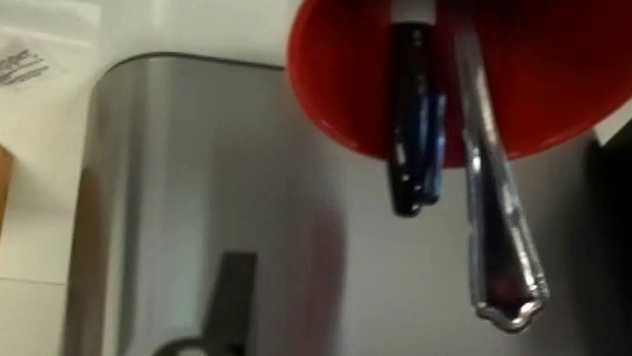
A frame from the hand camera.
farther one between pixel (349, 2) and pixel (529, 185): Pixel (529, 185).
viewer distance to the metal utensil seen at (495, 217): 21.9 cm.
pixel (29, 250) z distance from camera: 47.4 cm.
viewer distance to pixel (452, 329): 30.1 cm.
depth at pixel (249, 352): 13.2 cm.
pixel (276, 353) depth: 27.8 cm.
